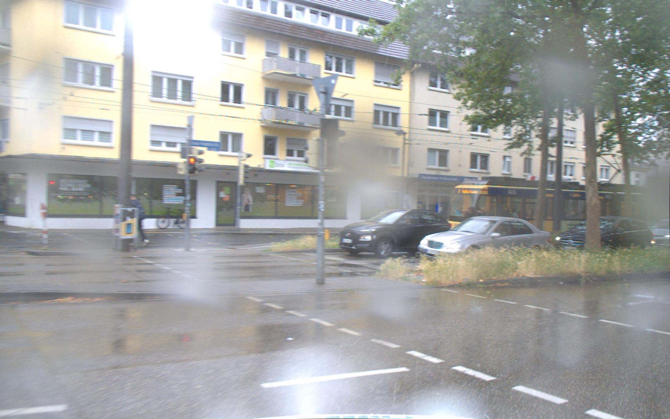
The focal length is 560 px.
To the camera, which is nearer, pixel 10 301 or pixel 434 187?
pixel 10 301

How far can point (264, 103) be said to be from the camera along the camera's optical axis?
112 feet

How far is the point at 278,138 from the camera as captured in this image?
34616mm

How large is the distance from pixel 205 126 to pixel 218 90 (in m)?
2.22

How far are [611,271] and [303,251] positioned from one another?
367 inches

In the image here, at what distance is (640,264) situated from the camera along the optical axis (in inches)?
596

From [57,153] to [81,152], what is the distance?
1.09 metres

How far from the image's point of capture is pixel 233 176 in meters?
33.0

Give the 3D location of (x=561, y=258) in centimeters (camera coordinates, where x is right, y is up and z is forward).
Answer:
(537, -122, 1367)

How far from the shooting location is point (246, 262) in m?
14.8

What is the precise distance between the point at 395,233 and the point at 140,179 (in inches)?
887

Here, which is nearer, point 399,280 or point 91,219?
point 399,280

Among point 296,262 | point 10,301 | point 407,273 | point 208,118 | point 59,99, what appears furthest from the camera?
point 208,118

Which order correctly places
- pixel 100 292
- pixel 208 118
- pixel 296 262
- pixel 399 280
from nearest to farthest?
pixel 100 292 < pixel 399 280 < pixel 296 262 < pixel 208 118

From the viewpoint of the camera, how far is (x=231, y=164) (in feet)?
108

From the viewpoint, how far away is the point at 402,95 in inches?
1571

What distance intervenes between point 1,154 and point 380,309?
1012 inches

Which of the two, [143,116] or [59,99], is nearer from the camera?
[59,99]

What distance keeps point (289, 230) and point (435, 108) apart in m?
14.8

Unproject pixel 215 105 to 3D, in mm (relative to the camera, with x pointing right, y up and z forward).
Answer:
(-7178, 5500, 32241)

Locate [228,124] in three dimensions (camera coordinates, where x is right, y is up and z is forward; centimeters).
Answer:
(-652, 452, 3270)

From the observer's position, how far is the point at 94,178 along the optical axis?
32875 mm

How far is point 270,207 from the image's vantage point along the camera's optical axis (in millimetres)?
34484
